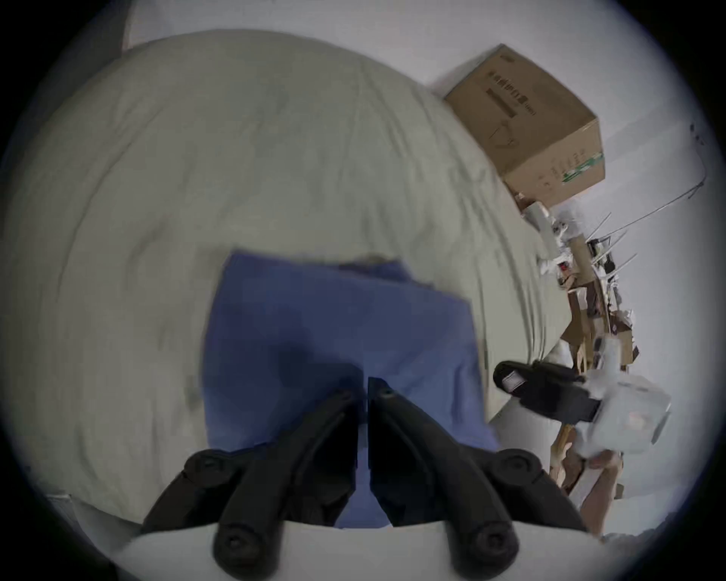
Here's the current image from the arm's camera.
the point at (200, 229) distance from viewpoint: 5.1 in
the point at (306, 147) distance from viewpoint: 8.0 in
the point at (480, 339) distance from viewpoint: 9.8 in
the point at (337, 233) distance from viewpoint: 7.4 in
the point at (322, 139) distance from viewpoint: 8.6 in
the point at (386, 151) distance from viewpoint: 10.7 in
